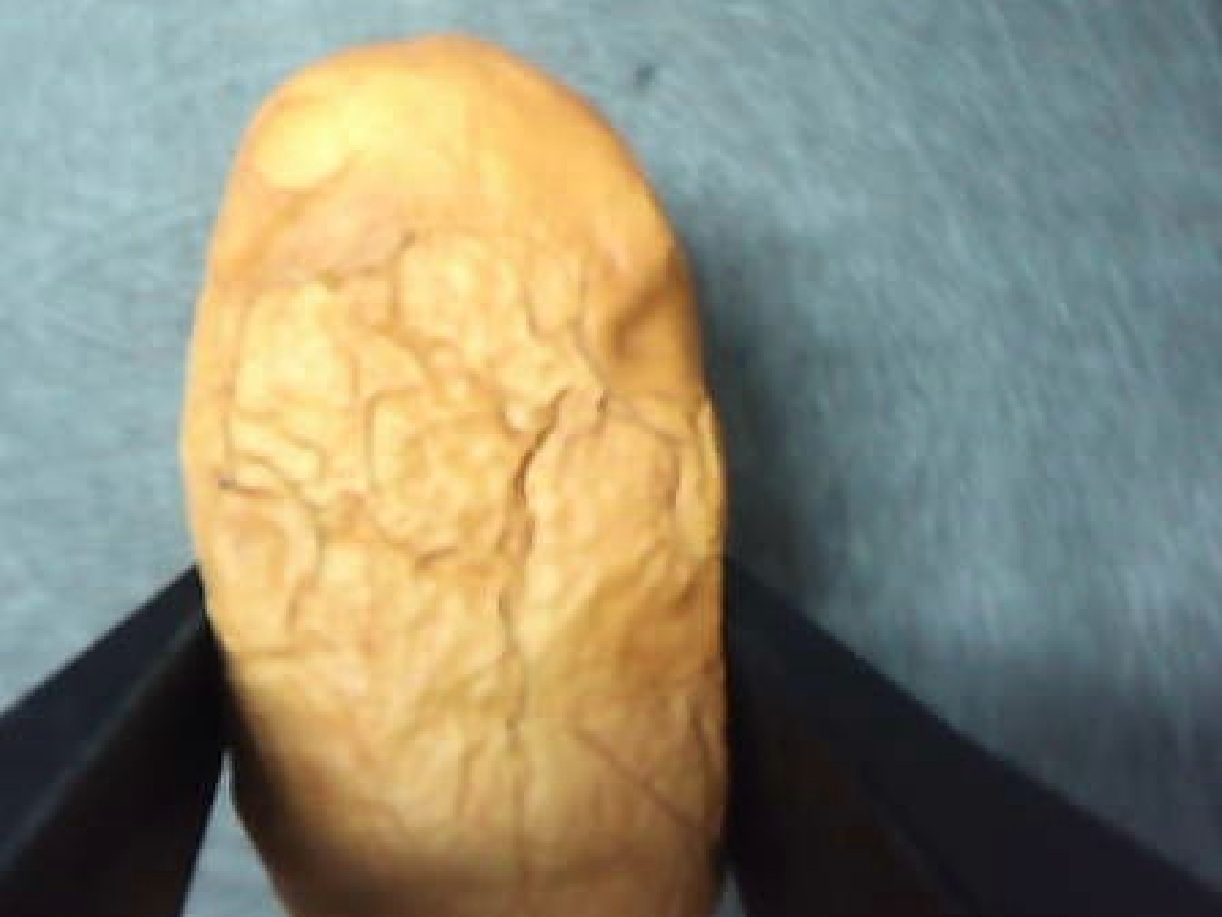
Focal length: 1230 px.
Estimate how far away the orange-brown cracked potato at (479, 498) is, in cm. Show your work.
True size ≈ 4.4 cm
Opposite edges: (189, 498), (721, 498)
Size in the image = 721 − 189 = 532 px
Depth = focal length × true size ÷ size in the image = 1230 × 4.4 ÷ 532 = 10.2 cm
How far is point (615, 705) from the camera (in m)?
0.094
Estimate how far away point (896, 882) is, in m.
0.074
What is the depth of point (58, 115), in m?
0.165
